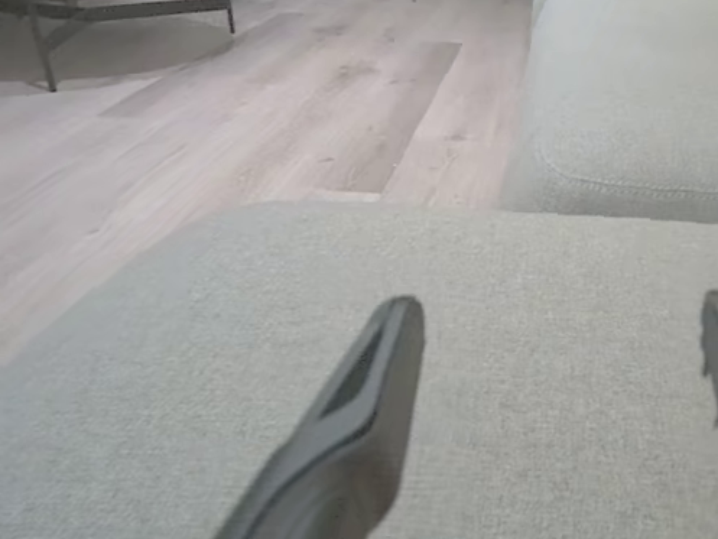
Give the depth of the spot at (658, 437) relative to the camera. Measure in cm.
Approximately 27.3 cm
Q: distance between the spot at (187, 259) and the spot at (569, 52)? Measure in cm.
Approximately 66.9 cm
Quick sanity check: the spot at (556, 302) more than 50 cm out from the camera? (yes/no)
No
